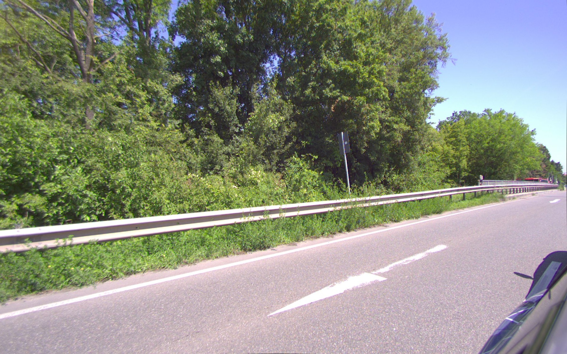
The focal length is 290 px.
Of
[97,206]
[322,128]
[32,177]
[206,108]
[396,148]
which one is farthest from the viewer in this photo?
[396,148]

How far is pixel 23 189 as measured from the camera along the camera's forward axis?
5.62 metres

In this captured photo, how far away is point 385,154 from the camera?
15489 mm

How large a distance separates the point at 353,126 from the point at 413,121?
4.29m

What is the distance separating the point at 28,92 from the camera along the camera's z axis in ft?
23.8

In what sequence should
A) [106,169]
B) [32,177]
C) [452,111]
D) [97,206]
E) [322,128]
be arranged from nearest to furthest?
1. [32,177]
2. [97,206]
3. [106,169]
4. [322,128]
5. [452,111]

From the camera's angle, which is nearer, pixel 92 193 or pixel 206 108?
pixel 92 193

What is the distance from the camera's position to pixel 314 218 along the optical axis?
7154 mm

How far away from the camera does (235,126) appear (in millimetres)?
13482

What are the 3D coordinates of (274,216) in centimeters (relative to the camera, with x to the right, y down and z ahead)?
(-11, 91, 655)

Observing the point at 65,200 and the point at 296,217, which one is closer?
the point at 65,200

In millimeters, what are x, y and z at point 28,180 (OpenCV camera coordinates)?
(-4720, 119, 5511)

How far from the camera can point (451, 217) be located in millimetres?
10416

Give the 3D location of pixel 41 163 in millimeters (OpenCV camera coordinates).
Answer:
(-4292, -179, 5290)

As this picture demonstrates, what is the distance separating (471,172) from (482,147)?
4834mm

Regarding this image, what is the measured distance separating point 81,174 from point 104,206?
787mm

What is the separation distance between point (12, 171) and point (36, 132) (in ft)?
2.81

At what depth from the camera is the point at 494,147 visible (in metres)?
58.9

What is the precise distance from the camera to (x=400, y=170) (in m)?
16.8

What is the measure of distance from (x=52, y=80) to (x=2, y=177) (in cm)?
191

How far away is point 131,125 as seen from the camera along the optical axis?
320 inches

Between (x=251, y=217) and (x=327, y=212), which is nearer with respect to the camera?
(x=251, y=217)

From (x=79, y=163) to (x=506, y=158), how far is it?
71693 mm
